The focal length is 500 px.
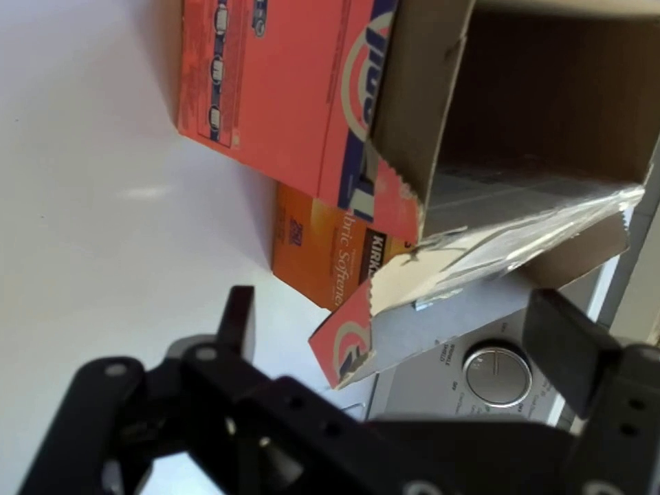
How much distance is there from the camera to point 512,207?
26.3cm

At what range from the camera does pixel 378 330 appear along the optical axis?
304 millimetres

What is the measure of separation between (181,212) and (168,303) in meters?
0.074

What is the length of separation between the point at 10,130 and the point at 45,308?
0.118 meters

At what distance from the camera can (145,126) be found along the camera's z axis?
328mm

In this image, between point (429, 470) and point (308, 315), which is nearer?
point (429, 470)

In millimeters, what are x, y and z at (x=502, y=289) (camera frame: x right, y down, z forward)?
(129, 32, 391)

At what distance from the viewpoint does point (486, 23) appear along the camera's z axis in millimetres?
373

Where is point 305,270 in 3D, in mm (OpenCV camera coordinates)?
(-20, 18, 401)

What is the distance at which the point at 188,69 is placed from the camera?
0.320 metres

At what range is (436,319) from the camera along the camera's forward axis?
1.119 ft

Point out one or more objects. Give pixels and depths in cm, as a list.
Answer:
- orange carton (310, 248): 39.0 cm
- orange box (273, 104): 26.2 cm
- round knob (498, 377): 52.2 cm

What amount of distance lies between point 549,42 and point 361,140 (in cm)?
20.2

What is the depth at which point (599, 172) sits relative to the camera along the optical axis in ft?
1.092

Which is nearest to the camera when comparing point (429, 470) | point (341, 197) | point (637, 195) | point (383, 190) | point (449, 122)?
point (429, 470)

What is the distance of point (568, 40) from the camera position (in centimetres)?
33.6

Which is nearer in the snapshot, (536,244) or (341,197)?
(341,197)

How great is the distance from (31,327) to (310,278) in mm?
199
